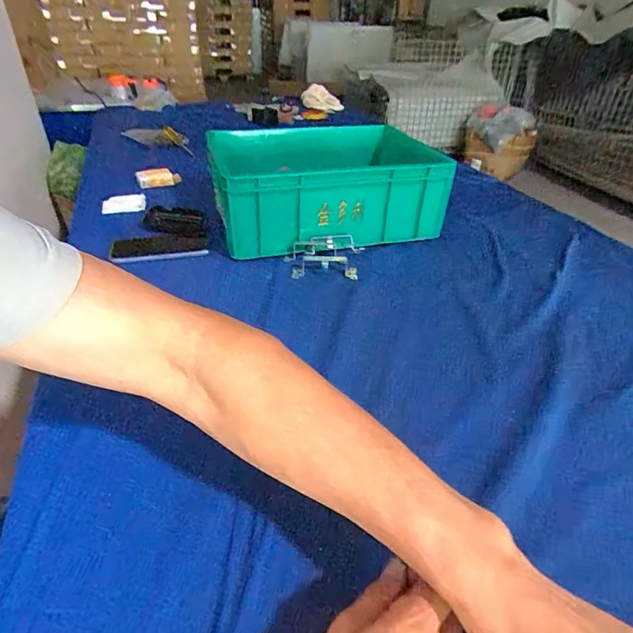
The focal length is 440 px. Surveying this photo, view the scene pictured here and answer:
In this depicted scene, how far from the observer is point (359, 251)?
0.789m

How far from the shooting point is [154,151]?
1.318 m

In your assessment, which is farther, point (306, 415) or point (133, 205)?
point (133, 205)

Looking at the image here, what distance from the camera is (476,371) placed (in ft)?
2.166

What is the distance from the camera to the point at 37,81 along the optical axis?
195.1 cm

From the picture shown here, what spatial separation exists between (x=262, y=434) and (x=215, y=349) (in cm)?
6.3

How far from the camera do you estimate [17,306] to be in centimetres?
23.0

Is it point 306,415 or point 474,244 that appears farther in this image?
point 474,244

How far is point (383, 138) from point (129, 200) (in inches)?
22.00

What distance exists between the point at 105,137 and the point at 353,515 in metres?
1.476

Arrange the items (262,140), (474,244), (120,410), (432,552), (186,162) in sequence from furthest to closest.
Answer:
1. (186,162)
2. (262,140)
3. (474,244)
4. (120,410)
5. (432,552)

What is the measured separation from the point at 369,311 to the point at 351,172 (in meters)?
0.231

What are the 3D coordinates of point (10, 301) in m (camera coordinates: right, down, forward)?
(-0.160, -0.008, 0.229)

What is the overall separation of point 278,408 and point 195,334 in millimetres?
73

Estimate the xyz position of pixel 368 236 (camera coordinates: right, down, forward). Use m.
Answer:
(0.092, -0.142, 0.785)

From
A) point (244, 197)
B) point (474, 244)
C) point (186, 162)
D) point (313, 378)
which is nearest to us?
point (313, 378)

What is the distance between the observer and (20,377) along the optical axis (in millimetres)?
1006

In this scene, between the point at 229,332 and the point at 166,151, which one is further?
the point at 166,151

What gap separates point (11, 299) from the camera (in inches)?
9.04

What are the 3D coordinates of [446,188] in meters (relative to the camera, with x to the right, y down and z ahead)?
(0.228, -0.224, 0.772)

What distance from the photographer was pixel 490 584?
0.790 ft

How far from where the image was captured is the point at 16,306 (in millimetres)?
230

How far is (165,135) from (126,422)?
1093 mm
